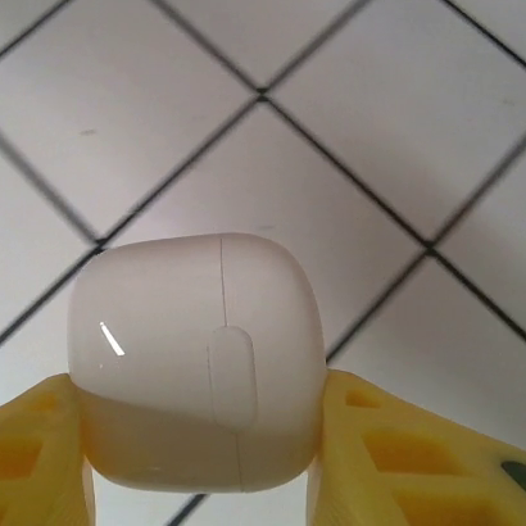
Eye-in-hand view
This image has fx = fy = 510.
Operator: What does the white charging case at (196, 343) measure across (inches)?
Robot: The white charging case at (196, 343): about 1.6in.
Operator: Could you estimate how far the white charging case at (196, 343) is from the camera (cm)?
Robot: Around 7.9cm.
